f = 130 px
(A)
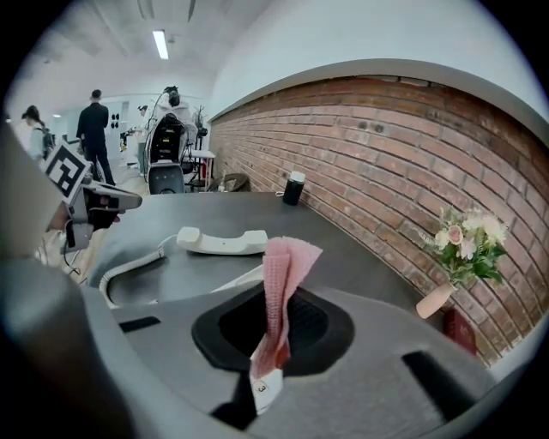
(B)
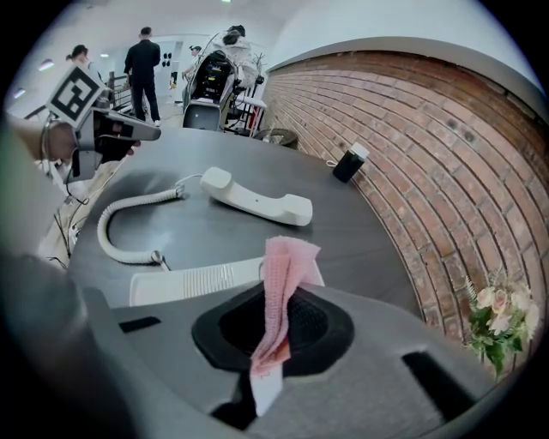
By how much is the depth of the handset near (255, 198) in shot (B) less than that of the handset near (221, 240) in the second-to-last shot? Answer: 55 mm
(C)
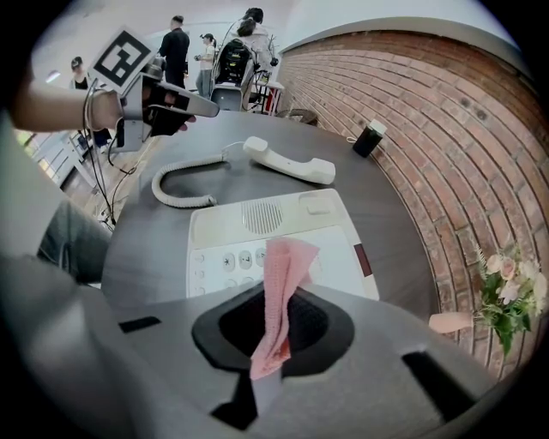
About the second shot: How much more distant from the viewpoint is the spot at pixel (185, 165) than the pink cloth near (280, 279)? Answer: ~165 mm
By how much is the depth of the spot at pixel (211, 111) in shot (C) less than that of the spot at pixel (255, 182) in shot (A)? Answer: 992 mm
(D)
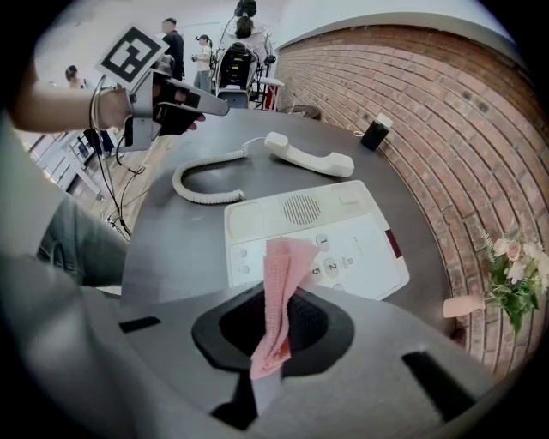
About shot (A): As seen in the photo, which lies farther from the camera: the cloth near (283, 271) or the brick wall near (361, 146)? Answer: the brick wall
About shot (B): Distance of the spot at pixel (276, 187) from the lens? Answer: ~309 mm
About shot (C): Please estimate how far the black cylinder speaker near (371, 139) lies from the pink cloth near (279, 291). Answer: ~606 mm
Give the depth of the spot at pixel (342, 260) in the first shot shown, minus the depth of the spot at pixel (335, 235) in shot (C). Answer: 214 mm
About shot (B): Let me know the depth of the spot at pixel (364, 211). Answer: ~412 mm
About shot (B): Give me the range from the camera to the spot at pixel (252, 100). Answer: ~1284 mm
